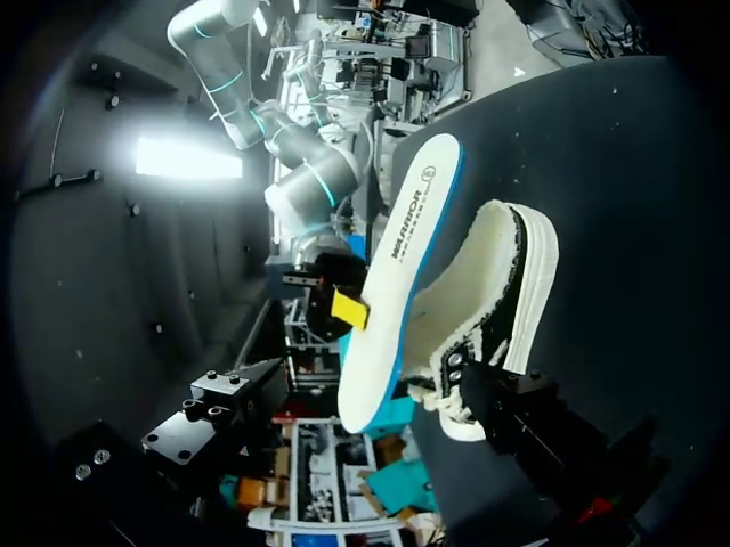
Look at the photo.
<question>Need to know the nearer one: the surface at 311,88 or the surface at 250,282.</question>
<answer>surface at 311,88</answer>
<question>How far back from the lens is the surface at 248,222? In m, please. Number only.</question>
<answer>4.61</answer>
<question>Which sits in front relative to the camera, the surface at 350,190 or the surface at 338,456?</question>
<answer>surface at 350,190</answer>
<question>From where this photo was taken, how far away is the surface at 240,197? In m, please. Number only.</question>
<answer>4.11</answer>
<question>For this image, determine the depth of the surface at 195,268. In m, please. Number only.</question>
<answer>2.84</answer>
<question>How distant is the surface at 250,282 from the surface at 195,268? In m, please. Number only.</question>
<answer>2.01</answer>
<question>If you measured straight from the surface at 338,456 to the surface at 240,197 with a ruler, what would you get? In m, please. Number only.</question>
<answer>4.66</answer>
